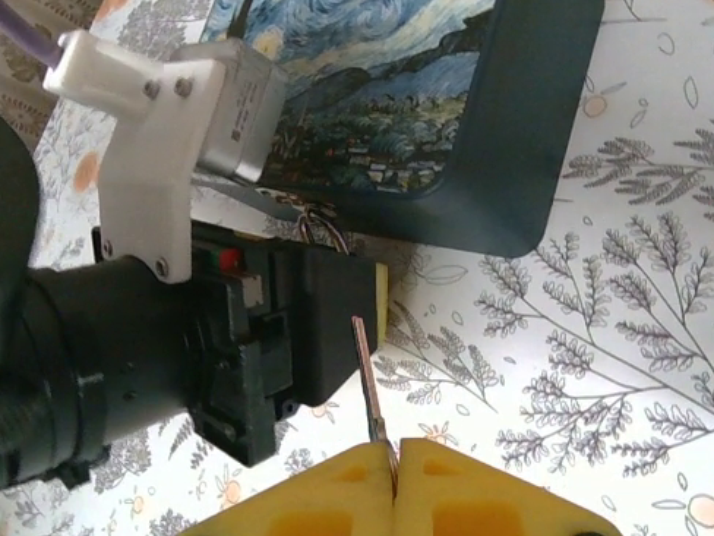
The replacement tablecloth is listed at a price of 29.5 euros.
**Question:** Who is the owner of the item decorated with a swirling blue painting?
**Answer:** The photo cannot tell.

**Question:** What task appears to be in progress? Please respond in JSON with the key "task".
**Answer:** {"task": "holding a thin metallic object near another robot arm"}

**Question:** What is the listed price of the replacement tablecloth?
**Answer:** The replacement tablecloth is listed at 29.5 euros.

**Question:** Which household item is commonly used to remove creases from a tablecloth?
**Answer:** A clothes iron.

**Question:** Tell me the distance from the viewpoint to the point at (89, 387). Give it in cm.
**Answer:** around 15.8 cm

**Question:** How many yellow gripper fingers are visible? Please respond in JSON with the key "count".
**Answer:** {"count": 2}

